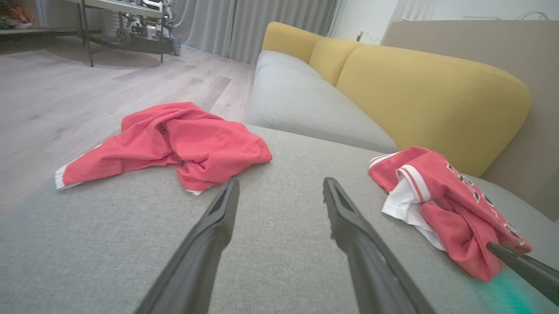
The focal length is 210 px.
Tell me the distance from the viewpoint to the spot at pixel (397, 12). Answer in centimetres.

About 155.4 centimetres from the camera.

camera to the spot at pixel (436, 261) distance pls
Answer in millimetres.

Around 263 millimetres.

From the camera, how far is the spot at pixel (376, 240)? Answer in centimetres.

That's 6.9 centimetres.

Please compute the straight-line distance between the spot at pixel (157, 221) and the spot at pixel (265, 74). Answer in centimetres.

I'd say 108.5 centimetres.

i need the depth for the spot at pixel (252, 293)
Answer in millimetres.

Estimated at 187 millimetres.

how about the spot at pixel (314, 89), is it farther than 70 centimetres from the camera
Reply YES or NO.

YES.

